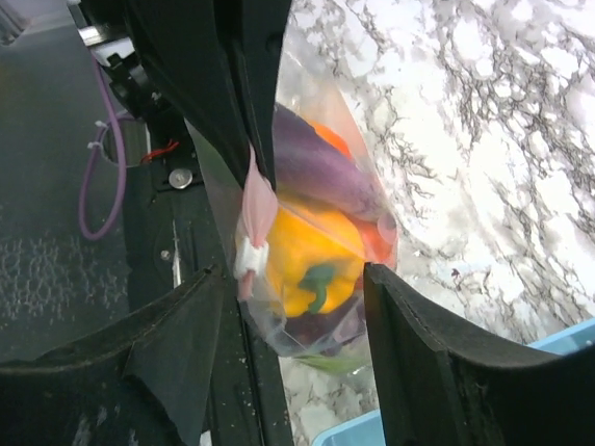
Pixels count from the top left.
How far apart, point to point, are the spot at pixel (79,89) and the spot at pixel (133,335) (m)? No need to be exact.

approximately 0.63 m

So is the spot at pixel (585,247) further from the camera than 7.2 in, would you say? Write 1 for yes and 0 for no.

1

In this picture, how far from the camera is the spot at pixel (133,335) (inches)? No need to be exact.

approximately 3 in

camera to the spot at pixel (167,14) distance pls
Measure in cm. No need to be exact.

approximately 11 cm

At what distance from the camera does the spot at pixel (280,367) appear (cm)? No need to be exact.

approximately 43 cm

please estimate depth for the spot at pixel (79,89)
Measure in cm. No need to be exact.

approximately 61 cm

